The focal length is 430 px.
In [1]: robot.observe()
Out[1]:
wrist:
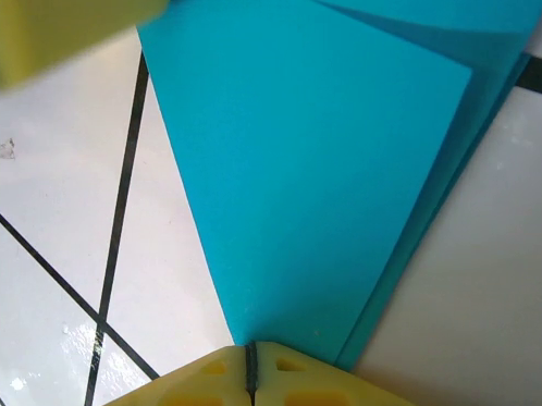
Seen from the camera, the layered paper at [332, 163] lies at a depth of 3 inches.
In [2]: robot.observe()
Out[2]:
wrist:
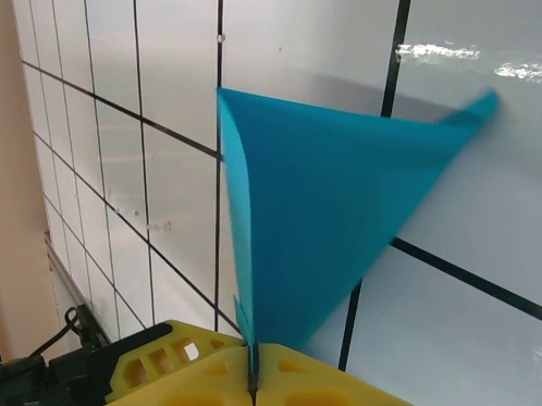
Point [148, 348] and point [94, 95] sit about 10 inches from each other.
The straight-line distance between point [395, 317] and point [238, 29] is 5 inches.
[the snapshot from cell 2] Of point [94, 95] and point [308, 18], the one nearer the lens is point [308, 18].
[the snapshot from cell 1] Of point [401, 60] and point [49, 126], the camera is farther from point [49, 126].
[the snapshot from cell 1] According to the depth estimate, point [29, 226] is 6 inches from the camera.
